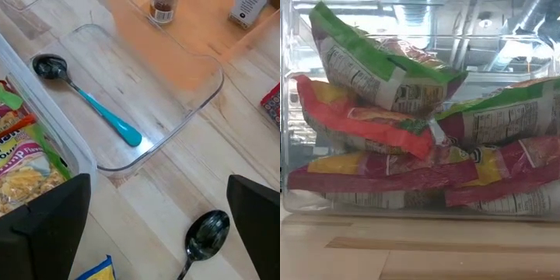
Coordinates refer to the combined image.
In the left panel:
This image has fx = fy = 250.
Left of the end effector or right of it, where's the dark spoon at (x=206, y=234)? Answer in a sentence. The dark spoon at (x=206, y=234) is positioned to the gripper's right.
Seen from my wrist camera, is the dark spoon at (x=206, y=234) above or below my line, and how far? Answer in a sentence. From the hand camera's perspective, the dark spoon at (x=206, y=234) is offset from the gripper centerline by 14.4 centimeters down.
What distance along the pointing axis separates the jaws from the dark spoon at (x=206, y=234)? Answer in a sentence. Ignoring sideways offset, the dark spoon at (x=206, y=234) is ahead of the fingertips along the approach axis by 13.4 centimeters.
